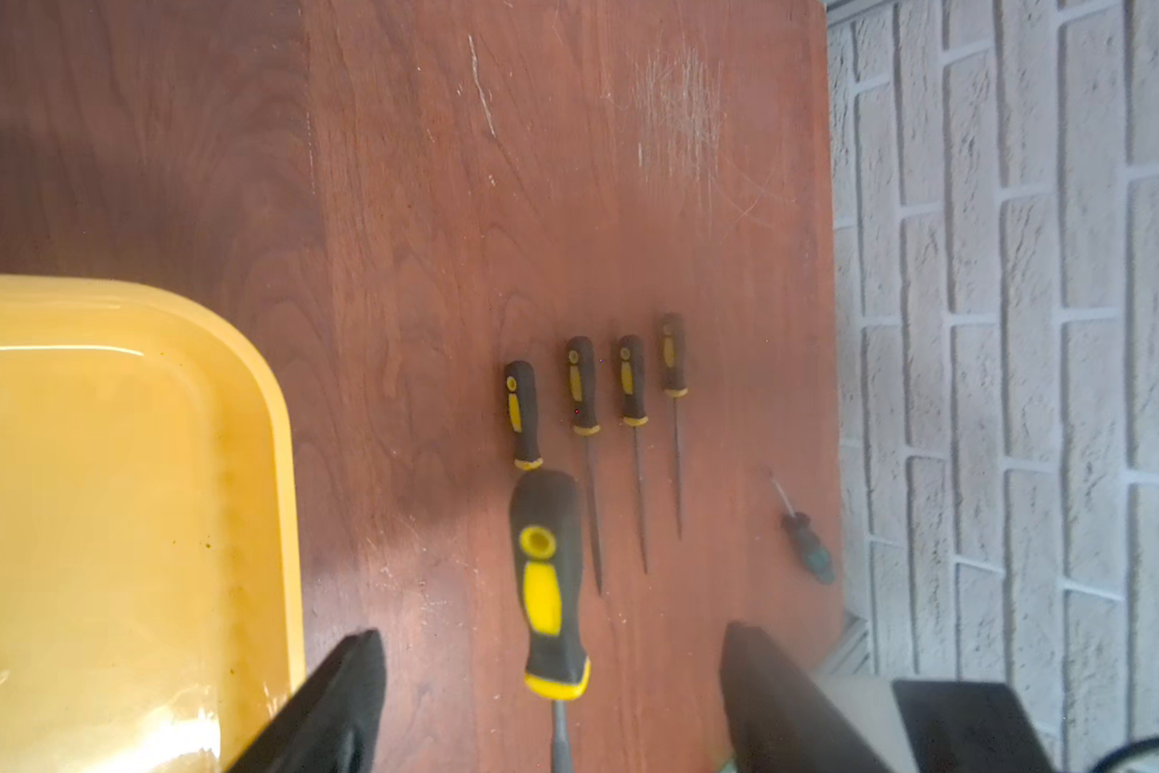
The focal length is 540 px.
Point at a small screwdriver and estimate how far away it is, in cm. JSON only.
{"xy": [630, 347], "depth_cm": 38.2}
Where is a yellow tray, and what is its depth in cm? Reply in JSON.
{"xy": [54, 611], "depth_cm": 19.5}
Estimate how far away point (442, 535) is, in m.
0.302
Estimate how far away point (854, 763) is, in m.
0.062
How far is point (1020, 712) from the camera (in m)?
0.127
